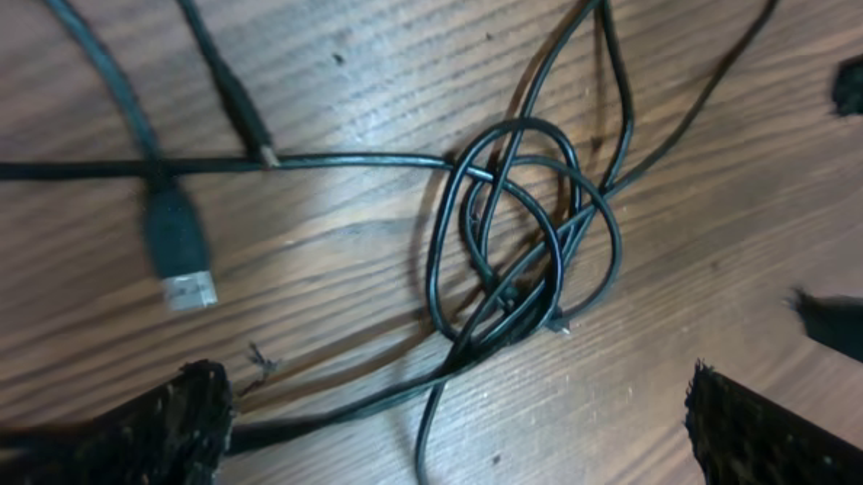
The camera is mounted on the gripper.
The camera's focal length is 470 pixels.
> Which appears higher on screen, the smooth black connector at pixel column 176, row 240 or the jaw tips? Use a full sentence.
In the image, the smooth black connector at pixel column 176, row 240 appears higher than the jaw tips.
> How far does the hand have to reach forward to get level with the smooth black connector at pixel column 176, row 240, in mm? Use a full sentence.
The forward offset of the smooth black connector at pixel column 176, row 240 from the gripper's fingertips along the tool axis is 61 mm.
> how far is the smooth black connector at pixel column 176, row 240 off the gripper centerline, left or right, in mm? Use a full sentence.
The lateral offset of the smooth black connector at pixel column 176, row 240 from the gripper fingertips is 91 mm left.
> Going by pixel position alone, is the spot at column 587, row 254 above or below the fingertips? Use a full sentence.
In the image, the spot at column 587, row 254 is above the fingertips.
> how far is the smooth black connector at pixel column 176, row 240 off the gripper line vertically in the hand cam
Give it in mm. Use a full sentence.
The gripper's vertical error to the smooth black connector at pixel column 176, row 240, expressed in its own frame, is 2 mm up.
